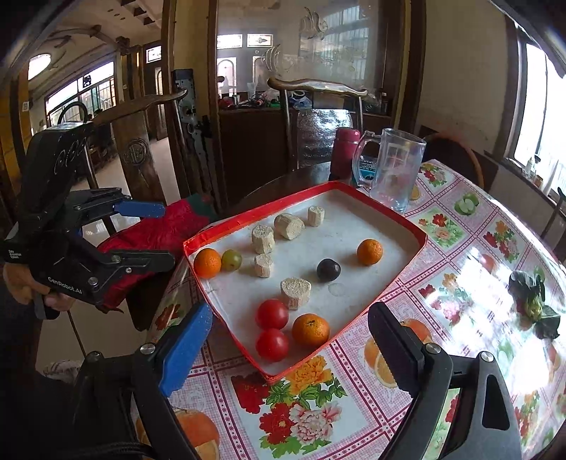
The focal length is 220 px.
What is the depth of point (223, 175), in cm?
122.8
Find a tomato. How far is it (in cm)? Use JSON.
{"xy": [272, 313], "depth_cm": 19.5}
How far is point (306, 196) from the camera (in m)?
0.37
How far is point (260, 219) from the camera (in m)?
0.33
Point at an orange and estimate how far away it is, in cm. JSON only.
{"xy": [370, 251], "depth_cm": 26.4}
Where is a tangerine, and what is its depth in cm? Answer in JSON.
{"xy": [311, 329], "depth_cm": 18.2}
